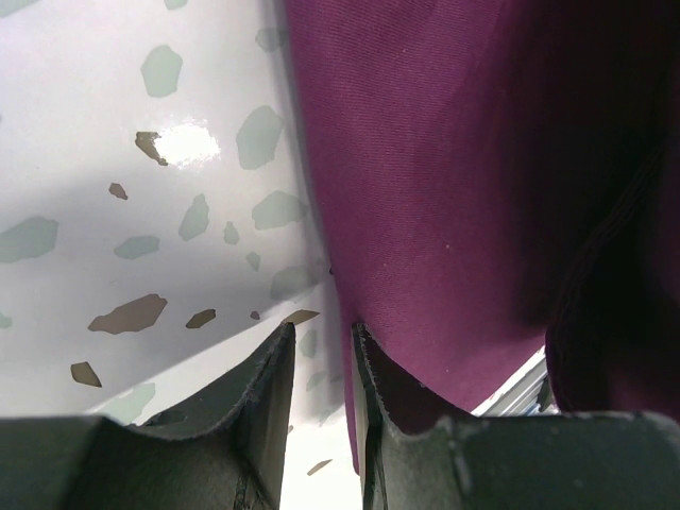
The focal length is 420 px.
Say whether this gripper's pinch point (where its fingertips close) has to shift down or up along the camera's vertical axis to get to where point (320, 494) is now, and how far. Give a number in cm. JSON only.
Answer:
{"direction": "down", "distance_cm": 12.3}

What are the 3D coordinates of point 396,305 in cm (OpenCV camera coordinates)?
(2.0, 1.9, 16.5)

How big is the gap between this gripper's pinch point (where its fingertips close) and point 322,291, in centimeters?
2.5

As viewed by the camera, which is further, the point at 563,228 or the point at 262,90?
the point at 563,228

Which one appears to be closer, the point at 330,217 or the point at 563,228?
the point at 330,217

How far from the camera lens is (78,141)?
9.3 centimetres

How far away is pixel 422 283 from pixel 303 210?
0.192 ft

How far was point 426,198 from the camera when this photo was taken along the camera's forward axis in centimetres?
15.2

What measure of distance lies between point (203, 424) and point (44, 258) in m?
0.067

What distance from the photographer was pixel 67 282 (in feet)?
0.346

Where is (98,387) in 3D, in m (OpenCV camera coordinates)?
(-0.076, 0.039, 0.125)

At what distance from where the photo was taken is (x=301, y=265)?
0.155 m

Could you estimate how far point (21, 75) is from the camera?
8.2cm

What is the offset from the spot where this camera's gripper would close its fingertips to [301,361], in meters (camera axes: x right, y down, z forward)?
(-0.012, 0.021, 0.034)

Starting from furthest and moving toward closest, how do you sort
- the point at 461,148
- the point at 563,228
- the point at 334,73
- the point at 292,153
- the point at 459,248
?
the point at 563,228, the point at 459,248, the point at 461,148, the point at 292,153, the point at 334,73

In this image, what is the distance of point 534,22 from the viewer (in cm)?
14.9

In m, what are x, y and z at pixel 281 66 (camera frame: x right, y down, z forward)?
(-0.018, -0.054, 0.115)

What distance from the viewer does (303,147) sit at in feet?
0.434

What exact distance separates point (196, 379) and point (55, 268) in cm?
6.5

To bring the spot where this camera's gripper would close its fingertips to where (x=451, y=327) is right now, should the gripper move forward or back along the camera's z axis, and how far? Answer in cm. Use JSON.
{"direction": "forward", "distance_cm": 4.4}

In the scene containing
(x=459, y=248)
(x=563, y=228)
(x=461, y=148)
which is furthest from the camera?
(x=563, y=228)

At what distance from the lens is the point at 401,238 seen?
0.153 metres

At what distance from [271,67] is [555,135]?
13.6 centimetres

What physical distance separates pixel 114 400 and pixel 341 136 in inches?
4.29

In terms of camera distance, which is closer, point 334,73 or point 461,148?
point 334,73

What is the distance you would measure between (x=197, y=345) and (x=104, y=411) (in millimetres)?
34

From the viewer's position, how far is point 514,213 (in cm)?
19.4
